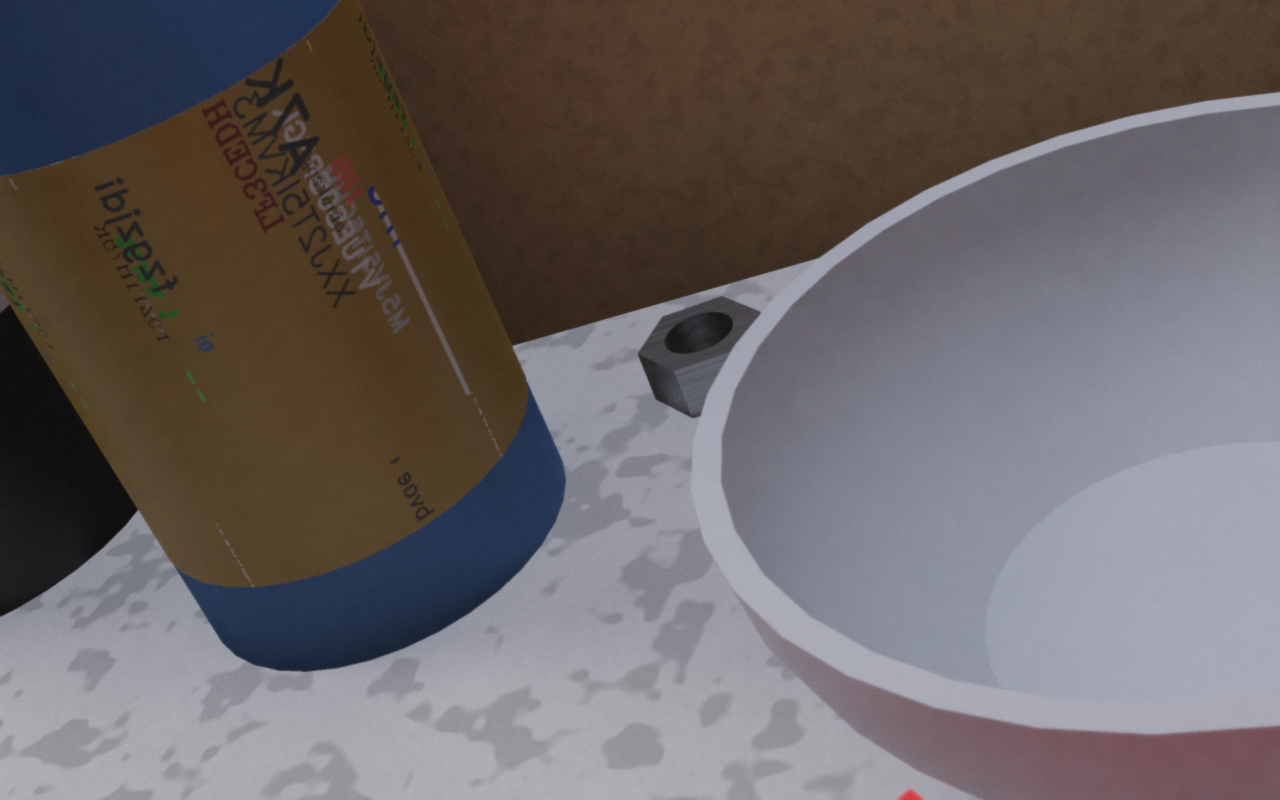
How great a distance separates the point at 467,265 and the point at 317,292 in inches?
1.09

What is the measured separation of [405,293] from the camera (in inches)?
7.92

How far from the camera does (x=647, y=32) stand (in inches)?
9.58

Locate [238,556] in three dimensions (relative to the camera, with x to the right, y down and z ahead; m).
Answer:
(-0.050, 0.019, 0.208)

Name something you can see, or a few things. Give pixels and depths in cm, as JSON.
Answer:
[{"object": "nut", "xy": [689, 336], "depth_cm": 24.5}]

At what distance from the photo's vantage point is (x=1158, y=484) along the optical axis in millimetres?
188

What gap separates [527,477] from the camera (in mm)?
222

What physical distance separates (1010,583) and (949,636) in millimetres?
12

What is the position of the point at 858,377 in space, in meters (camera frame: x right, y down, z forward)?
(0.025, -0.003, 0.189)

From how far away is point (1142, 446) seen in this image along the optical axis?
0.631 feet

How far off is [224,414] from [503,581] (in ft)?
0.146

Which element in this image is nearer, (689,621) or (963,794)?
(963,794)

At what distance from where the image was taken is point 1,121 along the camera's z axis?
177 millimetres

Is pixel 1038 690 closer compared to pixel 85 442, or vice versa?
pixel 1038 690

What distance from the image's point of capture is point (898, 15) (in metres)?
0.241

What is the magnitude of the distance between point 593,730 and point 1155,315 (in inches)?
3.17

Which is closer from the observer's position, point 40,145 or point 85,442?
point 40,145

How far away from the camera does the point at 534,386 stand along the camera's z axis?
0.260 m
